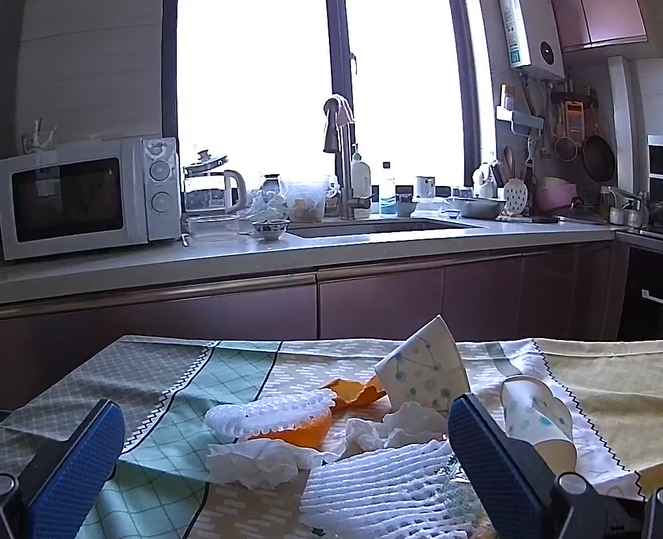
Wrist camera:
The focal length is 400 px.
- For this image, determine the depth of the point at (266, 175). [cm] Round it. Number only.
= 136
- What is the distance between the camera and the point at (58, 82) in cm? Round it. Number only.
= 96
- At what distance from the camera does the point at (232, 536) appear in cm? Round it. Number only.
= 21
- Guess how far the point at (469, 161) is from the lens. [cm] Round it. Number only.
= 188
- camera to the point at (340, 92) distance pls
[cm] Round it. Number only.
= 151
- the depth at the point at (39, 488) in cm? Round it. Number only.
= 6
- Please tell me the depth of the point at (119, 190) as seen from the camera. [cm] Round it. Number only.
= 80
